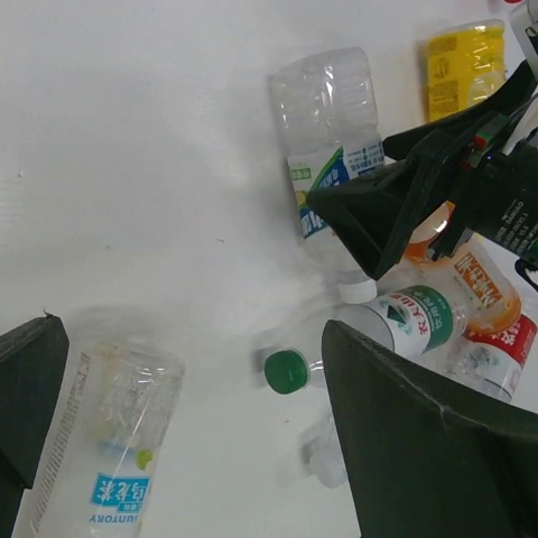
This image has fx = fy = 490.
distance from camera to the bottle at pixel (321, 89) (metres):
0.414
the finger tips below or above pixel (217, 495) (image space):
above
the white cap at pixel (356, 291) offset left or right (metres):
right by 0.140
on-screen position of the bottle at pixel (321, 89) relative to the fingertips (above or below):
above
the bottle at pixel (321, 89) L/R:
right
